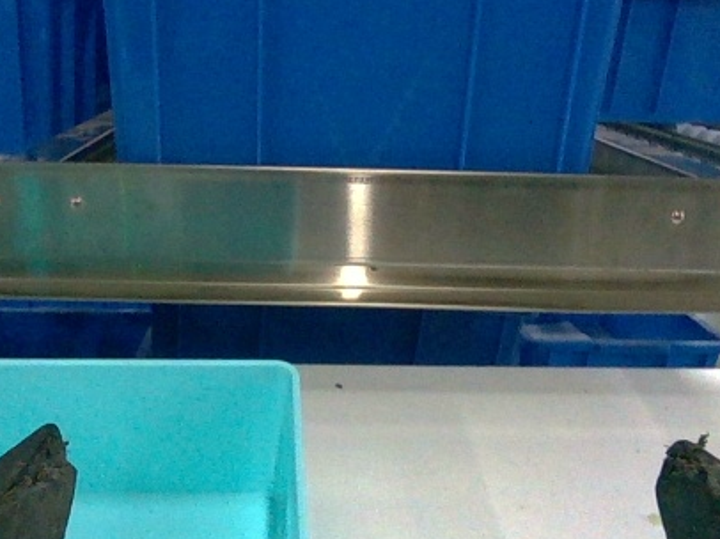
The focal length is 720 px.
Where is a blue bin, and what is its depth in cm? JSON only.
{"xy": [451, 46], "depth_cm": 45.5}
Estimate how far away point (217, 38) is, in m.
0.448
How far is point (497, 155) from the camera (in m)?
0.485
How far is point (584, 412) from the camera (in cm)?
54.8
